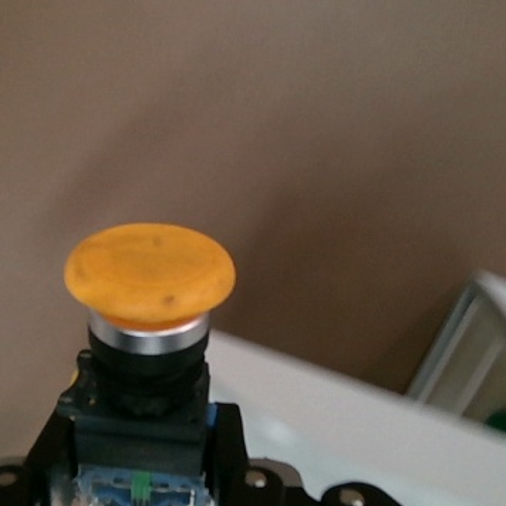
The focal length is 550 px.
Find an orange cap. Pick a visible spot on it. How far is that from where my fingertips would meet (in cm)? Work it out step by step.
Where the fingertips would meet: at (149, 436), depth ≈ 16.4 cm
Orange cap: at (148, 276), depth ≈ 12.8 cm
Ahead = object depth − fingertip depth = 12.8 − 16.4 = -3.6 cm
Right of the fingertips ≈ 0.2 cm
Down from the fingertips ≈ -5.1 cm
Straight-line distance = √(ahead² + right² + down²) = √((-3.6)² + 0.2² + (-5.1)²) = 6.2 cm
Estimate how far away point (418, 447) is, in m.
0.221
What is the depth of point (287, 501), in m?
0.115
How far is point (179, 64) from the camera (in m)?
0.422
